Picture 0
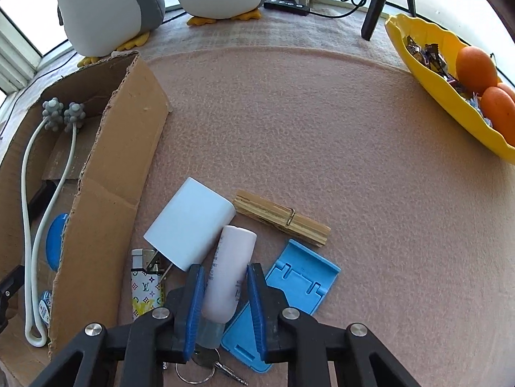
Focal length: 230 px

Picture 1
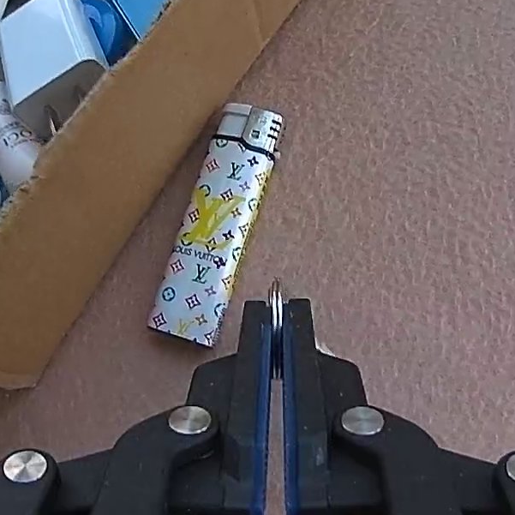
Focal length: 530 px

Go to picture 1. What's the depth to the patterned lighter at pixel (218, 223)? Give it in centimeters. 16.4
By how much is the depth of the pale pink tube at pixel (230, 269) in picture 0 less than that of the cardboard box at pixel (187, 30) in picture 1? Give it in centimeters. 3.0
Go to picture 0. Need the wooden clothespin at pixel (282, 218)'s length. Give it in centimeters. 5.9
